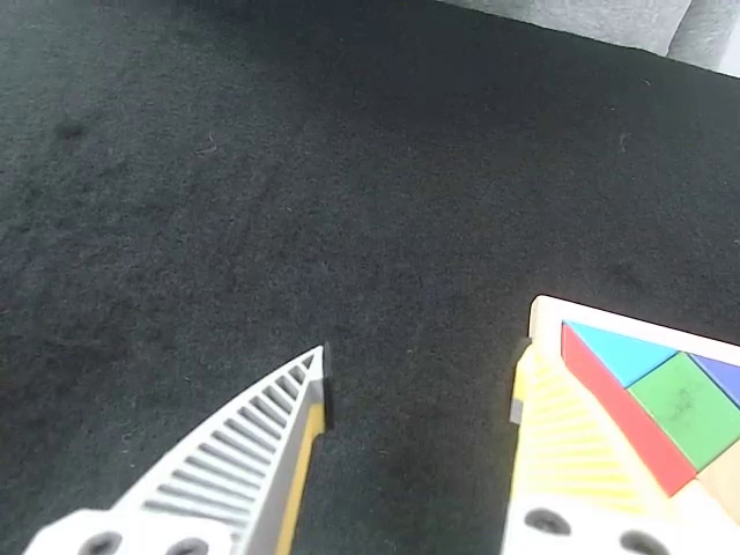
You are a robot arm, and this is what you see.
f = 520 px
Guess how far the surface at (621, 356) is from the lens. Roughly 20.9 cm from the viewpoint.
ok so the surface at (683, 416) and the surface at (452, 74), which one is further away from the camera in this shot The surface at (452, 74) sits farther back.
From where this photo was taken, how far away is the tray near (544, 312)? 21.7 cm from the camera.
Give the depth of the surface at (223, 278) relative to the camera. Approximately 21.5 cm.
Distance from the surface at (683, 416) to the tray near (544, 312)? 6.4 cm
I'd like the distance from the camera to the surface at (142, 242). Around 22.0 cm.
